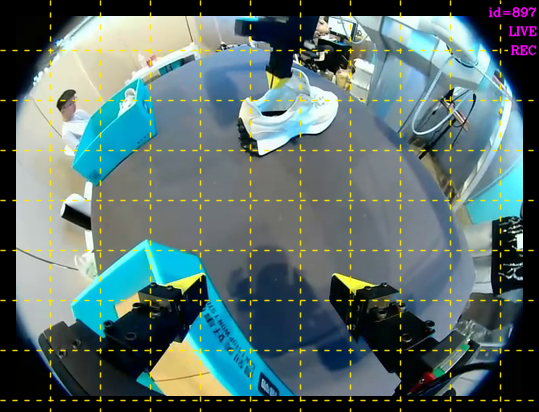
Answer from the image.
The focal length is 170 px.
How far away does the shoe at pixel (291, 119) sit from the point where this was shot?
312mm
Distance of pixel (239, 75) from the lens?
537mm
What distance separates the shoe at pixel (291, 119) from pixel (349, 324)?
339mm
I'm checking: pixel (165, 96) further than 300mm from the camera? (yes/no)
yes
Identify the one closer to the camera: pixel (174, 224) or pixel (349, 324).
pixel (349, 324)
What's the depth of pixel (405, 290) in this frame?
247mm
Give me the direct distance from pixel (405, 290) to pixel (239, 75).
857mm
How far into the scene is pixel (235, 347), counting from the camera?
179mm
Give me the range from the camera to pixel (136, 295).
250mm
